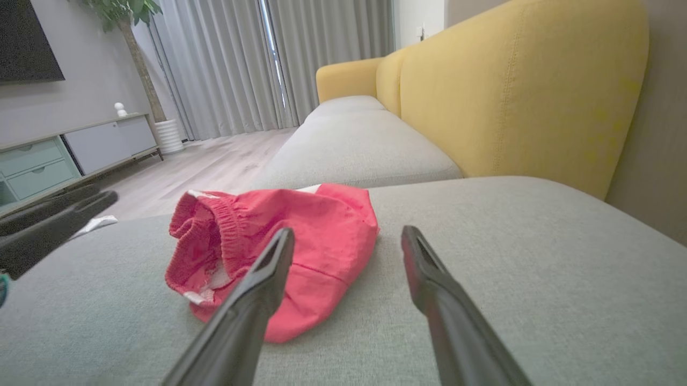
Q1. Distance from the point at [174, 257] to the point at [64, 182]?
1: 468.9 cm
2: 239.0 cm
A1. 2

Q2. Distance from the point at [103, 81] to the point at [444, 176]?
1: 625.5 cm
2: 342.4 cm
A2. 2

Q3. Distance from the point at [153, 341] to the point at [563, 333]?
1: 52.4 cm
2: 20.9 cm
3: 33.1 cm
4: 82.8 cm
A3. 3

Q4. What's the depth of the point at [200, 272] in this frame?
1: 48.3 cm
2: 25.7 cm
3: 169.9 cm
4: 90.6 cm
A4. 2

